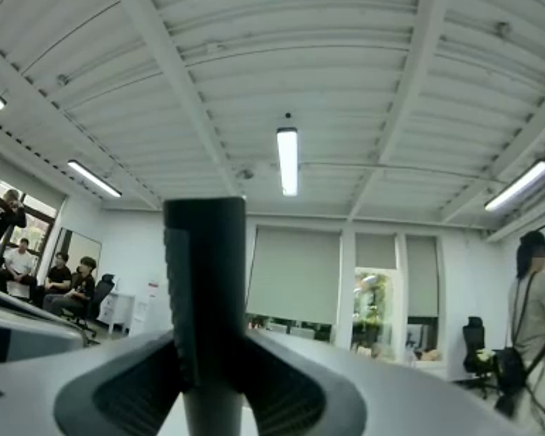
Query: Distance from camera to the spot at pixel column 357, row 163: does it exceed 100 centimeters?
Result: yes
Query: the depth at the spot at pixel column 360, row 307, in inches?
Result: 133.2 inches
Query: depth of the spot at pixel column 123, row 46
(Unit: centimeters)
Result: 125.3 centimeters
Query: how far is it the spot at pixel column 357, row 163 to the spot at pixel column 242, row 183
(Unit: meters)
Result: 1.679 meters
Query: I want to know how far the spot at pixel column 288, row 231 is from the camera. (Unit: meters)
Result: 4.007 meters
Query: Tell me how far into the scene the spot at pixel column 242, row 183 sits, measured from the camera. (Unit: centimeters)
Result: 334.1 centimeters
